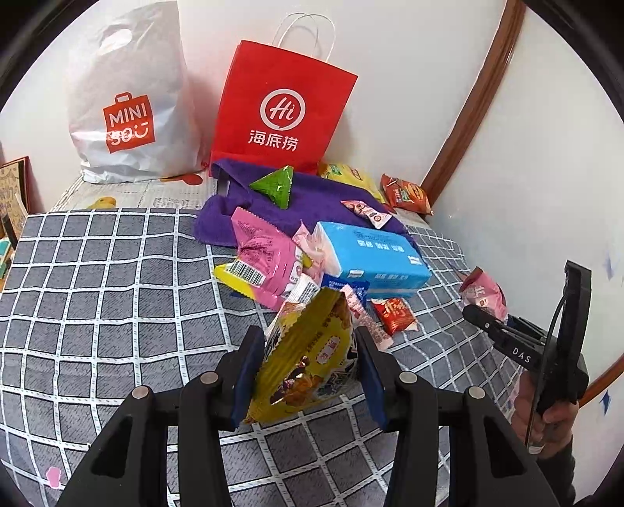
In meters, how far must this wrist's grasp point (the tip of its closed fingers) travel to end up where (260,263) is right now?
0.112

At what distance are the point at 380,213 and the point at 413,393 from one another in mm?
414

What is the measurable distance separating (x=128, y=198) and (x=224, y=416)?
0.372m

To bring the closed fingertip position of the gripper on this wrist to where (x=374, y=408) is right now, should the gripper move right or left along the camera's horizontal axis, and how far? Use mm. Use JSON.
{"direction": "right", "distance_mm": 24}

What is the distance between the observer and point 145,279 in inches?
8.09

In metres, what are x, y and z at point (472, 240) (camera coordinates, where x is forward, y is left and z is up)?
(0.621, -0.515, 0.096)

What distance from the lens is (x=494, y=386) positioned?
0.852ft

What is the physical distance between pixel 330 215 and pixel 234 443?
38.7 cm

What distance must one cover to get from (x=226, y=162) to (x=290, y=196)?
13.6 centimetres

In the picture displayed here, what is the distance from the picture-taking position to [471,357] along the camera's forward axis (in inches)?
11.33

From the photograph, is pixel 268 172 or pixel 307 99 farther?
pixel 268 172

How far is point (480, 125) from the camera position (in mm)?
525

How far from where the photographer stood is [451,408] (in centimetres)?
6.0

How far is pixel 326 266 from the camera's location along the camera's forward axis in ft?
0.860

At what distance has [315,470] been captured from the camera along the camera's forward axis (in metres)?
0.140

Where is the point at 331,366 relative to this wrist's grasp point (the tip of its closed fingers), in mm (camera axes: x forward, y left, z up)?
(-41, -10, -3)

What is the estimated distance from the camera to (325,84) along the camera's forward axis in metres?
0.342

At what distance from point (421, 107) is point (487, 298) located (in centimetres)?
61.3

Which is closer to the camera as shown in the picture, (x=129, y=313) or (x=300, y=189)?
(x=129, y=313)

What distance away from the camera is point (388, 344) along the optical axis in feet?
0.742

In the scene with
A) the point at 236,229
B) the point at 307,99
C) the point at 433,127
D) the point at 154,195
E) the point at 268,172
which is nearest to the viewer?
the point at 236,229

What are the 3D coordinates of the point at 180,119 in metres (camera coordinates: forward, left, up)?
(0.294, 0.207, 0.246)

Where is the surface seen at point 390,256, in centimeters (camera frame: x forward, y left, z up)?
(29.0, -10.4, 1.8)

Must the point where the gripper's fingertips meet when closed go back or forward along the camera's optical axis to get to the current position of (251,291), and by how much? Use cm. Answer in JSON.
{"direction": "forward", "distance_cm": 9.2}

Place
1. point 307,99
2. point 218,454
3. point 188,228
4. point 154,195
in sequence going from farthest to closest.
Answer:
point 307,99
point 154,195
point 188,228
point 218,454

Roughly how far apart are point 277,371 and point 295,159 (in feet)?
1.460

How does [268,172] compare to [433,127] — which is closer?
[268,172]
